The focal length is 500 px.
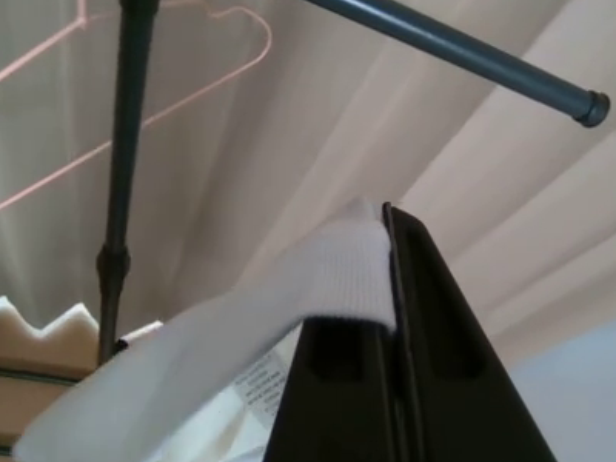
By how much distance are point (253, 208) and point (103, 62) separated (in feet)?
1.036

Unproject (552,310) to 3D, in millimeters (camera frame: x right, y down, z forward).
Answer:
(551, 179, 1090)

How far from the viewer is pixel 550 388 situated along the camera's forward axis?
1.176m

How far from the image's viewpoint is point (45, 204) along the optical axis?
35.53 inches

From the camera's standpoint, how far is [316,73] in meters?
0.608

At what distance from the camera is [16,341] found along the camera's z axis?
124.1 centimetres

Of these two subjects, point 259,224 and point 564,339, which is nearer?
point 259,224

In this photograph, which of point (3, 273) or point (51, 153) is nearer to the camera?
point (51, 153)

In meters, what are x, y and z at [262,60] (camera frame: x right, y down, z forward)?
(-0.055, -0.211, 0.634)

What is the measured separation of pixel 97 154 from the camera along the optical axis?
31.02 inches

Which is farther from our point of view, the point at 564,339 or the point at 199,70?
the point at 564,339

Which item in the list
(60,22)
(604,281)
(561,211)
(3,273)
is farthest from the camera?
(3,273)

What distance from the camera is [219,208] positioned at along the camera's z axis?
903 mm

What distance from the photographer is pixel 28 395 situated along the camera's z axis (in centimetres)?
118.7

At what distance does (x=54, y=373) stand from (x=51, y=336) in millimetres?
99

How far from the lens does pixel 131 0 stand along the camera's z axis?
0.303 m

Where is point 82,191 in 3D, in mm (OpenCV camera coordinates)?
(-394, -68, 907)

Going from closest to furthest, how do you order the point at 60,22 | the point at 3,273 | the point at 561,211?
the point at 60,22 < the point at 561,211 < the point at 3,273

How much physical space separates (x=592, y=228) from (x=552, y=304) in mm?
300

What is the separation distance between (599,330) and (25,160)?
117.1cm

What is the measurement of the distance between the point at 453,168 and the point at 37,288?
36.22 inches

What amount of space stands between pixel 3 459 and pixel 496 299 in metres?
1.119

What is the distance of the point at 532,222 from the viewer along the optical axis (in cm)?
80.3
